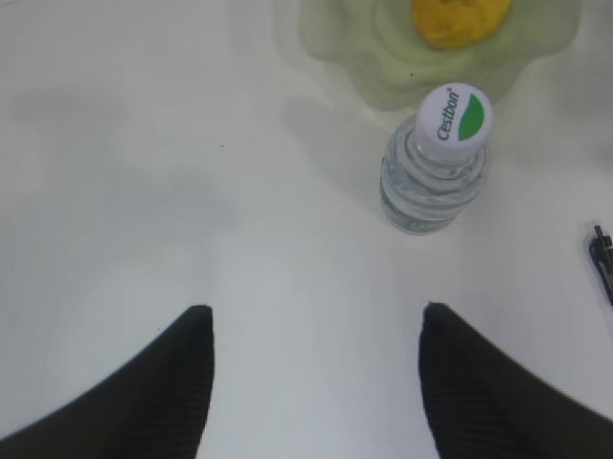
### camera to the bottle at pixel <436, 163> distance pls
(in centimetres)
Approx. 21.9 centimetres

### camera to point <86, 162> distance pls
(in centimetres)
Approx. 42.7 centimetres

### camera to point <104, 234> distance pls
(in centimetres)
Approx. 41.2 centimetres

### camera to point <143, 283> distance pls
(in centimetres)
Approx. 39.9 centimetres

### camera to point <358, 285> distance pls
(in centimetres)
Approx. 37.2 centimetres

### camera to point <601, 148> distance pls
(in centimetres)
Approx. 36.3 centimetres

